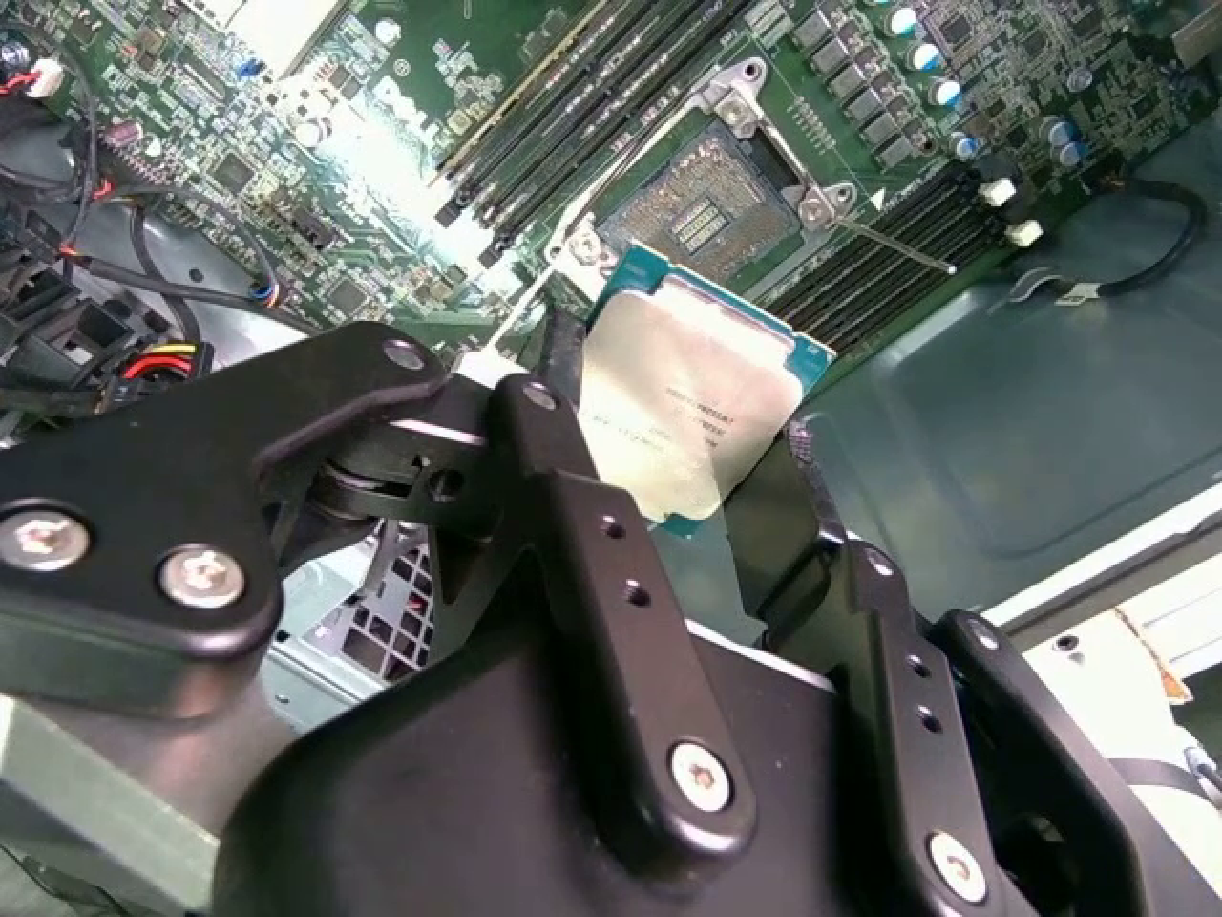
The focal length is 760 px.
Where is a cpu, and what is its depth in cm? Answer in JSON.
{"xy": [699, 383], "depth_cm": 14.4}
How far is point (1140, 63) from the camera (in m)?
0.254
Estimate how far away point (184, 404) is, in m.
0.078
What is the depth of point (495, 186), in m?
0.275
